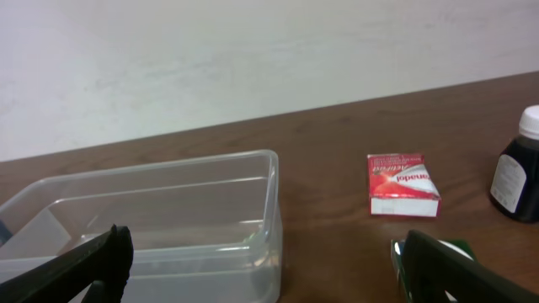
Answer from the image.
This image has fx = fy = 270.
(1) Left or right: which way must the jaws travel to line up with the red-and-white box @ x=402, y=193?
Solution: Right
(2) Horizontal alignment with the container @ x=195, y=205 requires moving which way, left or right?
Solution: Left
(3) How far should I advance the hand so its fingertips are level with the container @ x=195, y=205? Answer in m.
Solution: 0.203 metres
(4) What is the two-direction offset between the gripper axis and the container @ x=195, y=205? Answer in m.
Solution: Left: 0.088 metres; down: 0.129 metres
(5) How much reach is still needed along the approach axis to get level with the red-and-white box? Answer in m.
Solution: 0.178 metres
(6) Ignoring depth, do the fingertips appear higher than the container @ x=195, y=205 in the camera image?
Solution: No
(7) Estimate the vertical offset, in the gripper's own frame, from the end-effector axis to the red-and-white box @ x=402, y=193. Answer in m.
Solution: Down: 0.093 metres
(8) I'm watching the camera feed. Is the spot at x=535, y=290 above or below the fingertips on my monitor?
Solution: Below
